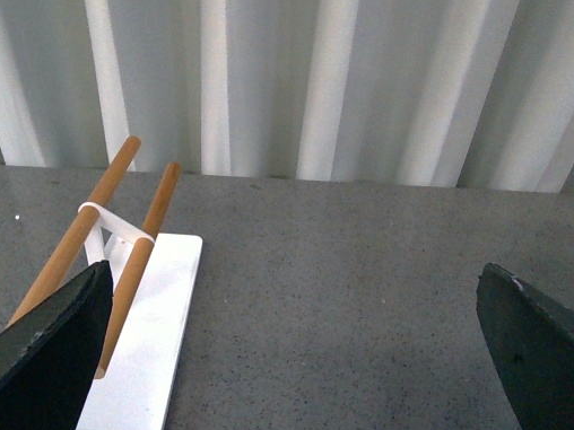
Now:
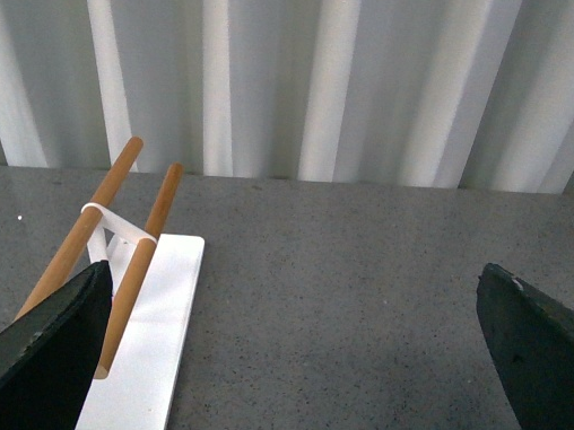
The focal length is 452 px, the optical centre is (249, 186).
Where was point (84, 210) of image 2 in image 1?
[81, 209]
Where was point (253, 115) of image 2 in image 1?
[251, 114]
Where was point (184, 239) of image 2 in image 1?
[182, 238]
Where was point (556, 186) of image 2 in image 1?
[554, 185]
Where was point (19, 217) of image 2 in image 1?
[17, 216]
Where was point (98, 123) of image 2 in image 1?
[96, 122]
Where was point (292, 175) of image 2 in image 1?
[290, 174]
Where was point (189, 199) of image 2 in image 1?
[187, 198]
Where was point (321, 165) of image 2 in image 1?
[319, 164]
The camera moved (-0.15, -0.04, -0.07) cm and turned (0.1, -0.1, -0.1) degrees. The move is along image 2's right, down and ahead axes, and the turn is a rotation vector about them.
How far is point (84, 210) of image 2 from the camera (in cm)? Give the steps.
Same point in image 1: (81, 209)
Lens distortion: small
Without the rotation = (81, 209) rotated by (-0.1, 0.1, 0.1) degrees = (82, 209)
Disparity in x = 82 - 84 = -2 px, too small to triangulate
Estimated depth ≈ 35.2 cm
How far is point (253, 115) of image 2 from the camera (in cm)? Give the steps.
Same point in image 1: (251, 114)
Lens distortion: small
Without the rotation = (251, 114) rotated by (-0.1, 0.1, 0.1) degrees = (252, 115)
Disparity in x = 252 - 253 = -1 px, too small to triangulate
Estimated depth ≈ 64.0 cm
